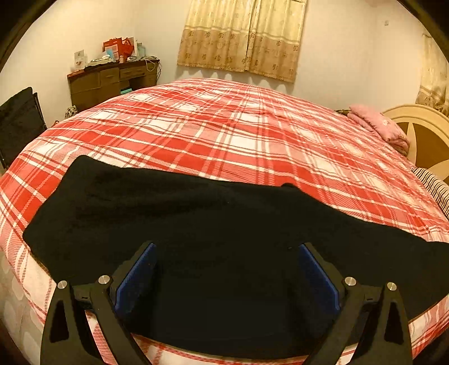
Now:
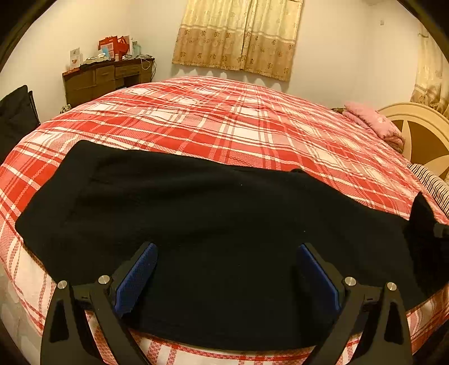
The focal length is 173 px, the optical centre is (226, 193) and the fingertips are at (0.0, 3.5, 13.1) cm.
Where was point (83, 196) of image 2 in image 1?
[84, 210]
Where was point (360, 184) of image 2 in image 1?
[358, 193]
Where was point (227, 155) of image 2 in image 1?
[221, 167]
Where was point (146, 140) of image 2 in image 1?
[143, 153]
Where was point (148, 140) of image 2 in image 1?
[145, 152]
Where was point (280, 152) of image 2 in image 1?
[275, 162]
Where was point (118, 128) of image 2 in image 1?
[118, 139]
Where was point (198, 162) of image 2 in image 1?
[189, 178]
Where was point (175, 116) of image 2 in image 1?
[173, 125]
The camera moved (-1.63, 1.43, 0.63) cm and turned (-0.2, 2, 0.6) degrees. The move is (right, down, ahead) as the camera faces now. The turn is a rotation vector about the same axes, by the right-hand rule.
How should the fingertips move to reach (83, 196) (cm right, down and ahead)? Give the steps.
In image 1: (84, 210)
Lens distortion: too large to triangulate
Estimated depth: about 10.3 cm
Right of the camera: about -11.3 cm
Down from the camera: about 0.2 cm
Offset = (right, down, depth) - fingertips = (-11.3, 0.2, 10.3) - (0.0, 3.5, 13.1) = (-11.3, -3.3, -2.8) cm
Between the fingers? no
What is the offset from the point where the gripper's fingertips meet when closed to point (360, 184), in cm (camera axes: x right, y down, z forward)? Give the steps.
In image 1: (358, 193)
Lens distortion: too large to triangulate
Estimated depth: about 23.7 cm
Right of the camera: about 23.6 cm
Down from the camera: about -1.7 cm
Offset = (right, down, depth) - fingertips = (23.6, -1.7, 23.7) - (0.0, 3.5, 13.1) = (23.6, -5.2, 10.6) cm
Between the fingers? no
